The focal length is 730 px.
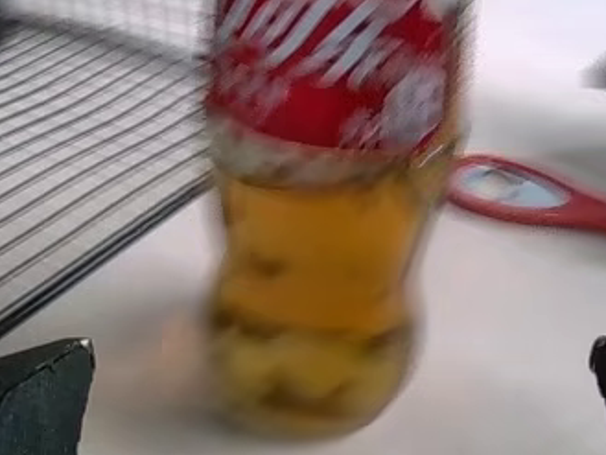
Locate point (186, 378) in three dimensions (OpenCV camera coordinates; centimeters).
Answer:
(-3.1, 4.1, 19.2)

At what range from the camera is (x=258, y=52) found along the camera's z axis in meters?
0.136

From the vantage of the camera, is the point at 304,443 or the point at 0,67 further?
the point at 0,67

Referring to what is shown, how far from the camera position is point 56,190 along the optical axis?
270 mm

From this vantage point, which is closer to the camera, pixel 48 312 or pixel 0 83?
pixel 48 312

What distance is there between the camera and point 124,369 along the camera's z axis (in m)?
0.193

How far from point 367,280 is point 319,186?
26 millimetres

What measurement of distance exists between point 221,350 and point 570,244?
0.151m

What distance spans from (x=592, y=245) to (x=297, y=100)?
0.169m

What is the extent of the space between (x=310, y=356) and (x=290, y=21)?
73 mm

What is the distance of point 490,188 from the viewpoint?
29.6 centimetres

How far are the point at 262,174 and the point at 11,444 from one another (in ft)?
0.272

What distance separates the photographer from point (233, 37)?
5.48 inches

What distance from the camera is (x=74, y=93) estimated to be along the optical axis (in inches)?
13.74

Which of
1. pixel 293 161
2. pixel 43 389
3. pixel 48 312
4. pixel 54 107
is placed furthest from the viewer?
pixel 54 107

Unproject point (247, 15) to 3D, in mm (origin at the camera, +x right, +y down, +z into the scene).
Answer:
(-10, -38, 135)

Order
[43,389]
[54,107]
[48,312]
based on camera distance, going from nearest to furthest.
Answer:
[43,389] < [48,312] < [54,107]

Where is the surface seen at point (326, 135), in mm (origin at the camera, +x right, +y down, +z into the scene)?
(4, -17, 137)

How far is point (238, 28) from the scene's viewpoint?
0.451 ft

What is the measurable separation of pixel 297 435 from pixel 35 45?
300 millimetres

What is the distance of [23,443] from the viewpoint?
74 mm

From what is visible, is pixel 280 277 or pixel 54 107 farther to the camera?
pixel 54 107

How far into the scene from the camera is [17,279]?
22.4 cm
